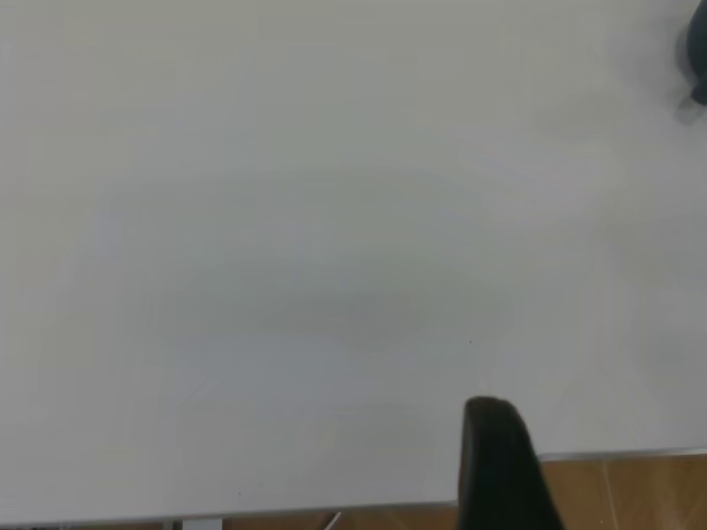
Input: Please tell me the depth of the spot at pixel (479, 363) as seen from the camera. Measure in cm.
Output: Around 47.4 centimeters
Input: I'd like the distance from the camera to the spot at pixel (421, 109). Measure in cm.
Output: Around 56.5 centimeters
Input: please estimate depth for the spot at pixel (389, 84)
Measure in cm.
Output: Around 57.5 centimeters
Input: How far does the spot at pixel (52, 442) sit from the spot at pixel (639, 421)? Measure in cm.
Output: Around 34.5 centimeters
